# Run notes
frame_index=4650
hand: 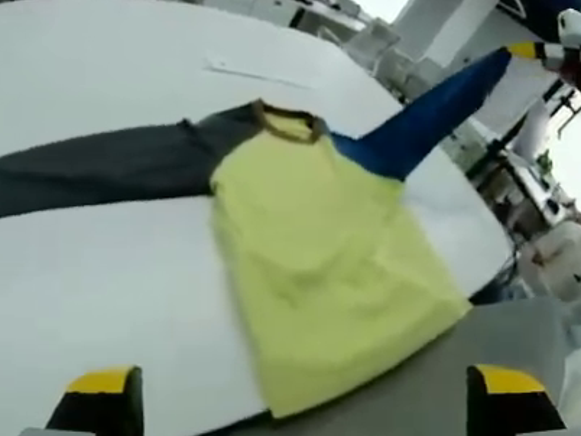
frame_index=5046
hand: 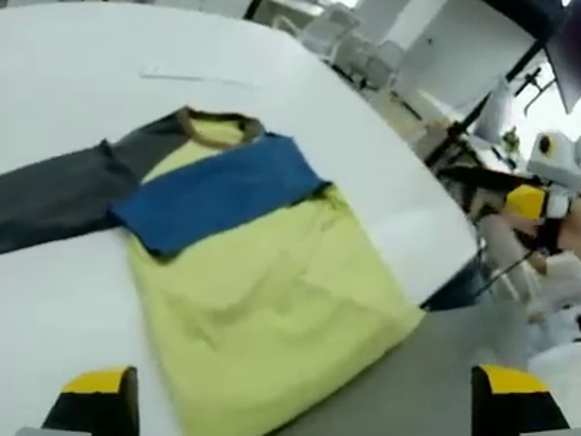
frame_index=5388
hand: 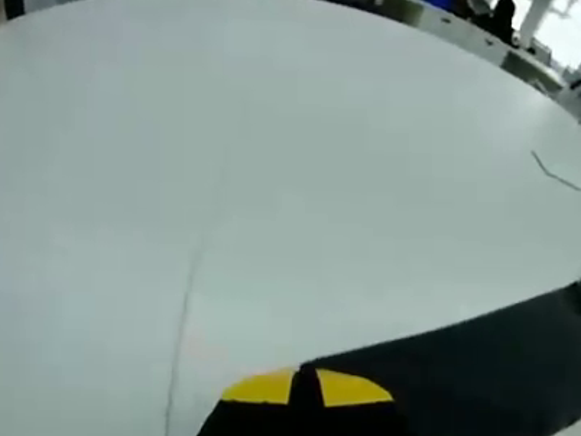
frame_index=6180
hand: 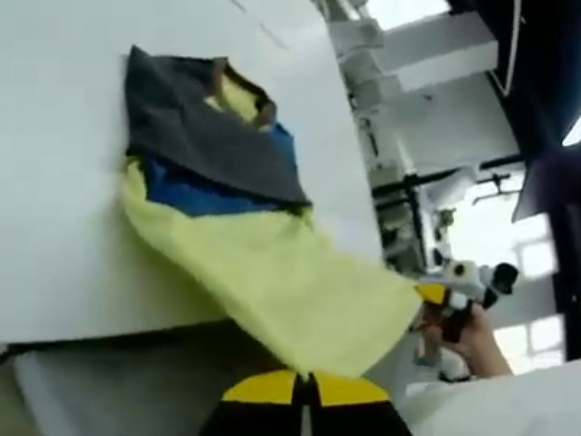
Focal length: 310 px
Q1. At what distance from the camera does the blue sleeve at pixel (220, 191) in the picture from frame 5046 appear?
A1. around 37.4 centimetres

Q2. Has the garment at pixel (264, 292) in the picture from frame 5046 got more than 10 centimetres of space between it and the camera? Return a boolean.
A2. true

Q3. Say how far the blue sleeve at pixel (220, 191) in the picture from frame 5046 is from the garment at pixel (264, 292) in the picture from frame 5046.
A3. around 14.1 centimetres

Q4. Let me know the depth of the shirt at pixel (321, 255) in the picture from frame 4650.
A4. around 32.7 centimetres

